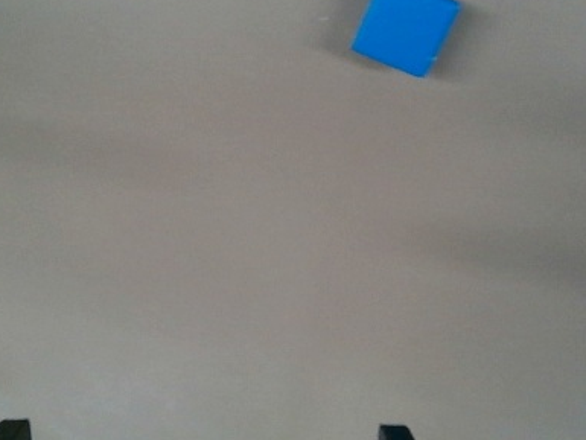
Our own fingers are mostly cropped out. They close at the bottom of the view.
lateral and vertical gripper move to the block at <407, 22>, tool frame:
0.109 m to the right and 0.159 m up
